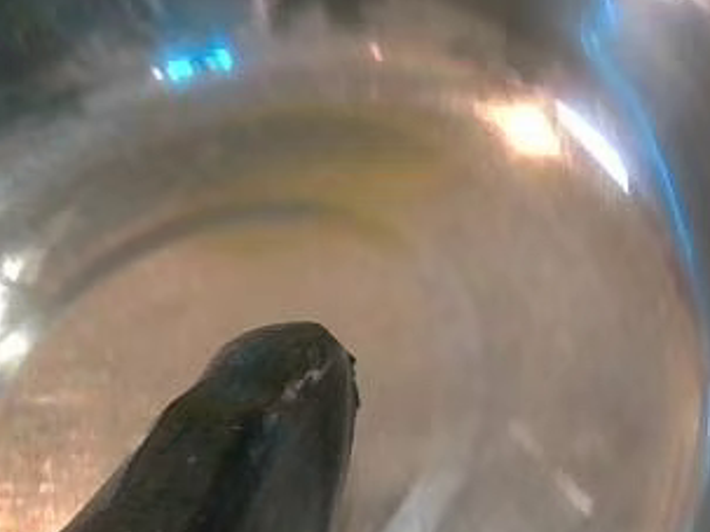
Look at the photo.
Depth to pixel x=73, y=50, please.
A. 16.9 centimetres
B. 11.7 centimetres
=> A.
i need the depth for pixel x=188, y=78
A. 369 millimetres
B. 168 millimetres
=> B.
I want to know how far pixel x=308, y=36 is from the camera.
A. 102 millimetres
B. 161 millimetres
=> B.
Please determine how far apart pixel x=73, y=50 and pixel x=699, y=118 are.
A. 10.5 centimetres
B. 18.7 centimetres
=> A.
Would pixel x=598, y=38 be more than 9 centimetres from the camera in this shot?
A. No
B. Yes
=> B.
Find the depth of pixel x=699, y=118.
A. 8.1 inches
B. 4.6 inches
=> B.
